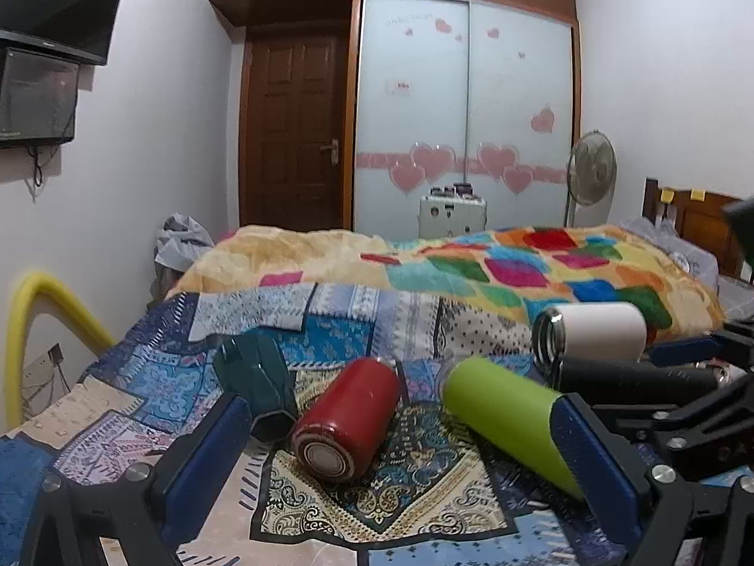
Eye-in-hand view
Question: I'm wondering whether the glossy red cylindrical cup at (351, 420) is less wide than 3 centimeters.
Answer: no

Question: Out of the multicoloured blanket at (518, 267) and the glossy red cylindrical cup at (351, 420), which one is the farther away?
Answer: the multicoloured blanket

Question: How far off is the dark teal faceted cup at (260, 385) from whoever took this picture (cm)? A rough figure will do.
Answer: 28 centimeters

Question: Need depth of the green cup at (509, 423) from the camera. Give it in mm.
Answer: 254 millimeters

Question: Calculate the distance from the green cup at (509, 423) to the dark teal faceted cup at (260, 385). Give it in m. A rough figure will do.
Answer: 0.20 meters

